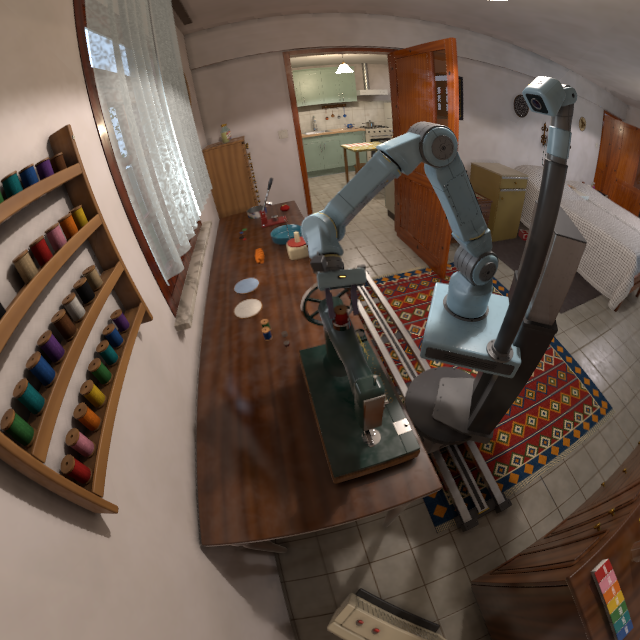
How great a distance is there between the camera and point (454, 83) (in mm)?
1315

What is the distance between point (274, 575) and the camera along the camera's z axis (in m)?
0.91

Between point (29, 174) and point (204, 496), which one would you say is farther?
point (204, 496)

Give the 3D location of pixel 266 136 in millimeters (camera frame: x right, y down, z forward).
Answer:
(-462, -1583, 2143)

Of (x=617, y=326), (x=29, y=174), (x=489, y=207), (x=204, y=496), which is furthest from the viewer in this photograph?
(x=489, y=207)

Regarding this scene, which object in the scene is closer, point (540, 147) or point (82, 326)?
point (82, 326)

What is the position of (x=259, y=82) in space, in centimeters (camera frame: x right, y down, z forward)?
(-49.9, -196.0, 180.9)

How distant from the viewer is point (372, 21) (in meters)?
1.53

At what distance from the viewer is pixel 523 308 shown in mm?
604

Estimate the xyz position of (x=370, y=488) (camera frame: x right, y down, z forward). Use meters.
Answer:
(0.119, 0.397, 0.601)

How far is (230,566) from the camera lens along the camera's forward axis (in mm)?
608

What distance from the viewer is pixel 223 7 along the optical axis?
40.99 inches

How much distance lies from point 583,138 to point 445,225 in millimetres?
3721

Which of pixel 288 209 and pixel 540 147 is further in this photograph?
pixel 540 147

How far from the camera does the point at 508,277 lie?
233.0cm

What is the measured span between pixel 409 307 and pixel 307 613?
207.9cm

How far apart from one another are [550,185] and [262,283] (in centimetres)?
114.0

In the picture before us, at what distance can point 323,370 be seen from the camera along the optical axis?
0.82 meters

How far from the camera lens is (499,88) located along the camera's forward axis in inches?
81.48

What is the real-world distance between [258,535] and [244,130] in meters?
2.65

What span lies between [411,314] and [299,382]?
148.1 centimetres

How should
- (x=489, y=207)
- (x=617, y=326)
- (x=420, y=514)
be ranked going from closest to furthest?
(x=420, y=514), (x=617, y=326), (x=489, y=207)

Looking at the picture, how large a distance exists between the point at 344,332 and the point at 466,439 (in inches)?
36.76
